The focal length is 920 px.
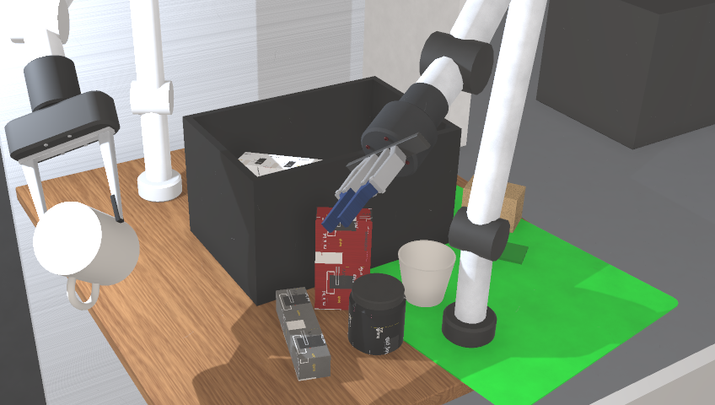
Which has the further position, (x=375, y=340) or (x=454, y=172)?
(x=454, y=172)

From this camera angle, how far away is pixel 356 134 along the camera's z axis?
1.718 metres

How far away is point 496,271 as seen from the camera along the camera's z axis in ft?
5.059

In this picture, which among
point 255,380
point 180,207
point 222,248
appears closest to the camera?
point 255,380

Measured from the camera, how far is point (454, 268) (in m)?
1.545

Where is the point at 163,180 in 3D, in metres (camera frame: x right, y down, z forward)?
(-0.361, -0.040, 1.707)

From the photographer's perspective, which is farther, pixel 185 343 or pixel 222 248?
pixel 222 248

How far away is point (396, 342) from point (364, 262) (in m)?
0.132

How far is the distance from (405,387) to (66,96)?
1.974 feet

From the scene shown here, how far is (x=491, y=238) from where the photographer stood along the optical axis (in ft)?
4.154

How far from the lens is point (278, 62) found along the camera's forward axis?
194.5cm

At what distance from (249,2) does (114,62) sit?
297mm

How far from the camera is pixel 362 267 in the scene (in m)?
1.393

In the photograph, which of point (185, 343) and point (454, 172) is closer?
point (185, 343)

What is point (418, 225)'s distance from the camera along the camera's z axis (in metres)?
1.554

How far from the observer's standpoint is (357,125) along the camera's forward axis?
170.9 centimetres

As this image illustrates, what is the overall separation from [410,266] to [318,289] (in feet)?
0.531

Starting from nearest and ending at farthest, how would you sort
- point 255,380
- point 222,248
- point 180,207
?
1. point 255,380
2. point 222,248
3. point 180,207

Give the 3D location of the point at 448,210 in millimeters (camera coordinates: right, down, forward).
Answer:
(155, 14, 1577)

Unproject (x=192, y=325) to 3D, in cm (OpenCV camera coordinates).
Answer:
(-25.0, 18.6, 139.2)

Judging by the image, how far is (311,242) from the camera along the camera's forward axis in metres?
1.439

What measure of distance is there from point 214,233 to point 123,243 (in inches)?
14.34

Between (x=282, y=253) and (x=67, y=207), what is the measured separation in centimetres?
38.5
